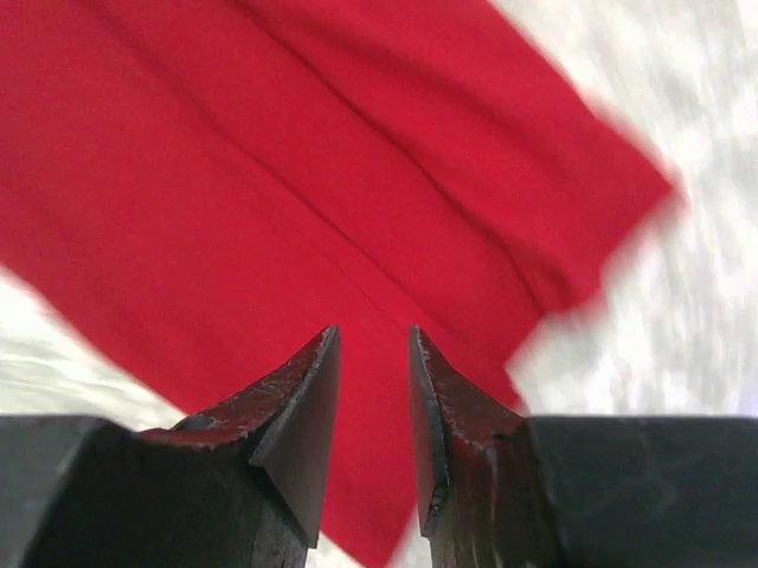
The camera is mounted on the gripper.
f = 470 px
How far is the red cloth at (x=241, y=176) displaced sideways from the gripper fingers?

Roughly 7 centimeters left for the red cloth at (x=241, y=176).

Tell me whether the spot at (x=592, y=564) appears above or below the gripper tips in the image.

In the image, the spot at (x=592, y=564) is below the gripper tips.

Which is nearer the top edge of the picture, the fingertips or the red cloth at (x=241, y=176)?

The red cloth at (x=241, y=176) is closer to the top edge than the fingertips.

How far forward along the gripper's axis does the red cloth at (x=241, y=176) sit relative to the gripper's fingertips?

Around 11 centimeters forward.

